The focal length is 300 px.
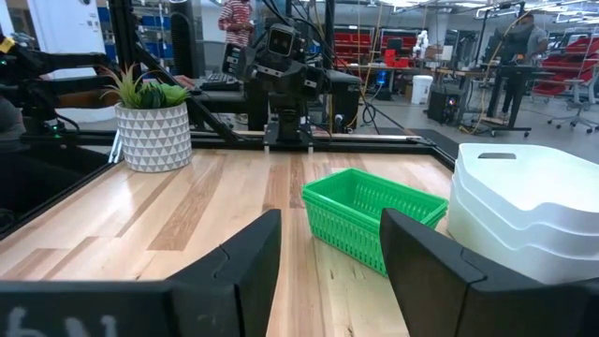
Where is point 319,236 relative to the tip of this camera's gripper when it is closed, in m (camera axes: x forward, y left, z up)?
(0.297, -0.013, -0.071)

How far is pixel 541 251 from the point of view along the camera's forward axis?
0.285 m

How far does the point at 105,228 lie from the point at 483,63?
493.4cm

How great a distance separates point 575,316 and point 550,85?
5712mm

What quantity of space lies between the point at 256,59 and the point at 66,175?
1.639 feet

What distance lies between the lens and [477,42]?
4129mm

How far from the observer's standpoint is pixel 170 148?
665mm

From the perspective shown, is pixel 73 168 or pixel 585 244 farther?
pixel 73 168

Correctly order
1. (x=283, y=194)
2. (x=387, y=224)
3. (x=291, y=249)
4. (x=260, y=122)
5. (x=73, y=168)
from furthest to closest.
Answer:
(x=260, y=122) > (x=73, y=168) > (x=283, y=194) > (x=291, y=249) > (x=387, y=224)

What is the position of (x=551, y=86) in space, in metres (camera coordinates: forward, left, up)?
(4.315, -3.616, 1.202)

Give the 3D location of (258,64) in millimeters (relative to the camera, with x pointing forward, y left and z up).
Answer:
(553, 79, 194)

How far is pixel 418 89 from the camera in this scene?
15.012ft

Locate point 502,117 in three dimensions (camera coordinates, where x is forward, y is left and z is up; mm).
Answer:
(4229, -2834, 739)

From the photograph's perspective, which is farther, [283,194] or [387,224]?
[283,194]

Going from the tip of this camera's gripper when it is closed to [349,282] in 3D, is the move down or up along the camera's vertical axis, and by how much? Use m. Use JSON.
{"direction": "down", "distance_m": 0.104}

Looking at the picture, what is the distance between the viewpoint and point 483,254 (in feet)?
1.132

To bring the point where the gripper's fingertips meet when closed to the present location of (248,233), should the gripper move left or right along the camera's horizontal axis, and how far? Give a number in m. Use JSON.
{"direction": "left", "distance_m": 0.025}

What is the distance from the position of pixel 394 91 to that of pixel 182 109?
4.486m

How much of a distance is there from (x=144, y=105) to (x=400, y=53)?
4423 mm

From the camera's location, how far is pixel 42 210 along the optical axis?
492 millimetres

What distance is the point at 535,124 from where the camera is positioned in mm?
4343

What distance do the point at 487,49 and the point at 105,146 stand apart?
188.71 inches

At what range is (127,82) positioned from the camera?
630 millimetres

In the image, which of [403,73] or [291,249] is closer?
[291,249]

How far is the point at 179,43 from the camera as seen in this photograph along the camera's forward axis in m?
2.192

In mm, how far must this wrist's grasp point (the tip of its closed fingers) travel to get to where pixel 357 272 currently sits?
258

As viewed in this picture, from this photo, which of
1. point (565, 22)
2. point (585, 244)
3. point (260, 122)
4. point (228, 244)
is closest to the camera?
point (228, 244)
